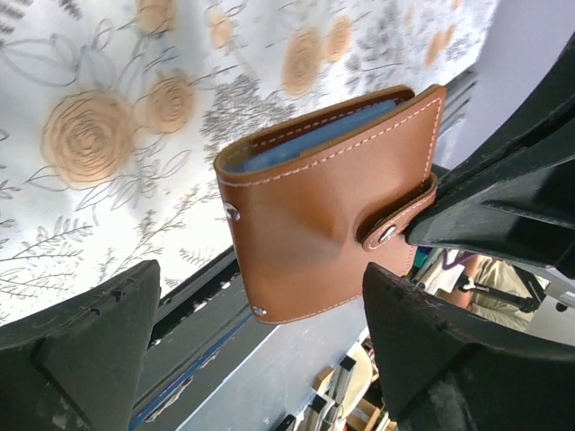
What's farther from the viewpoint: the spot at pixel 116,198 or the spot at pixel 1,72?
A) the spot at pixel 1,72
B) the spot at pixel 116,198
B
Depth of the spot at pixel 77,105 from the viewer?
A) 44 mm
B) 79 mm
C) 252 mm
D) 141 mm
D
What's the z-distance of the spot at pixel 236,282 from the camera?
A) 176 mm
B) 300 mm
B
Guess how far the spot at pixel 539,179 is from the lens.
A) 172 mm
B) 302 mm
C) 924 mm
D) 528 mm
A
Which sits in front relative to the camera, the spot at pixel 358,232 or the spot at pixel 438,382?
A) the spot at pixel 438,382
B) the spot at pixel 358,232
A
How far would I have to move to get from the spot at pixel 77,105 to the spot at pixel 116,198 in a straight line?
A) 24 mm
B) 34 mm
C) 47 mm
D) 17 mm
C
